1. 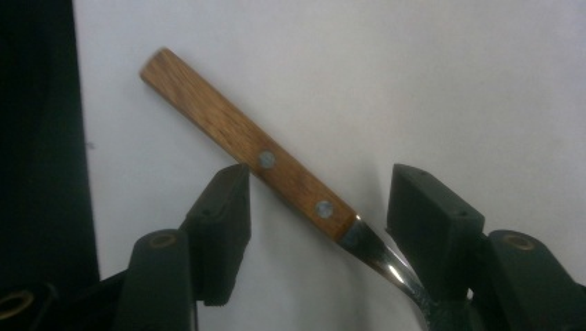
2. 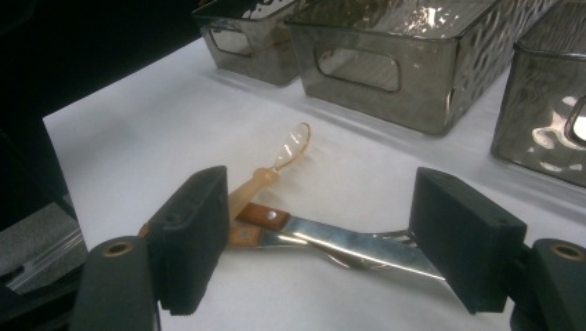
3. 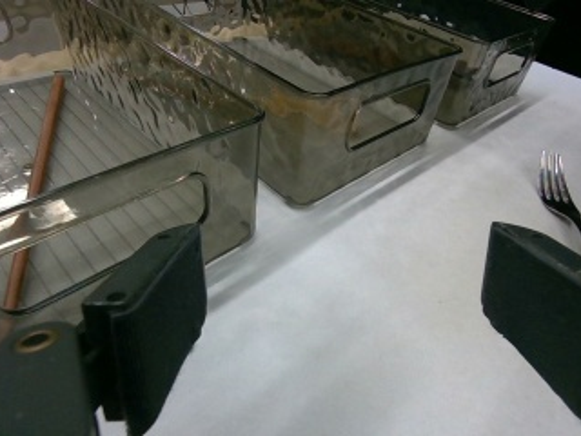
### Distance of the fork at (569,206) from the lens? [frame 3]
264 millimeters

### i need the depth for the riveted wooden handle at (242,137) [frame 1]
109 millimeters

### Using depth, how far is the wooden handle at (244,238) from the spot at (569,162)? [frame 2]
189 millimeters

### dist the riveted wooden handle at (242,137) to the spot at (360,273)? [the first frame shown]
69 millimeters

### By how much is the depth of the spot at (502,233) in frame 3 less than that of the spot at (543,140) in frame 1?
35 millimeters

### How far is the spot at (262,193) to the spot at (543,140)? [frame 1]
115 millimeters

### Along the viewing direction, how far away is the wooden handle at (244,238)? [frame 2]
188 millimeters

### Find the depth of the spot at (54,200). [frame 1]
119 millimeters

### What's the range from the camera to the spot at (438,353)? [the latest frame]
181 millimeters

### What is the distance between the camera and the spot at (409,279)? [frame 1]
96 millimeters

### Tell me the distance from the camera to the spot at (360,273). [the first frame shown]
116 millimeters

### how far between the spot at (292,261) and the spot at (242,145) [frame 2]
133 millimeters

